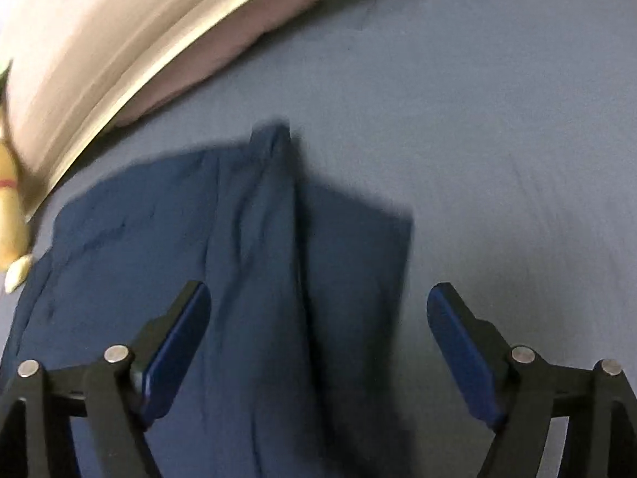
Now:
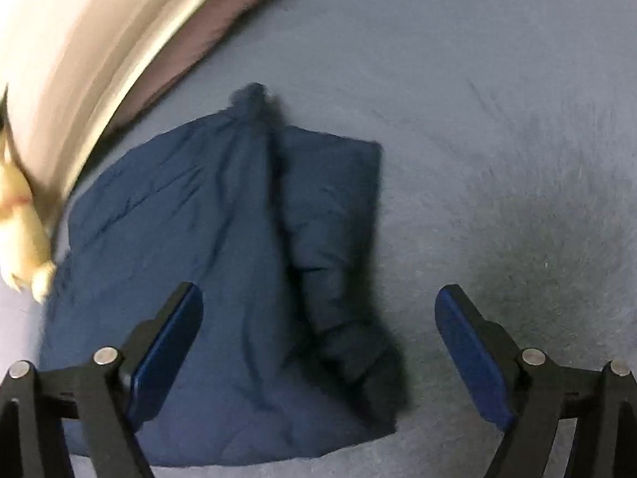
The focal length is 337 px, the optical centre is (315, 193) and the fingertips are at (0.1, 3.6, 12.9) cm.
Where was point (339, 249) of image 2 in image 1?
[361, 323]
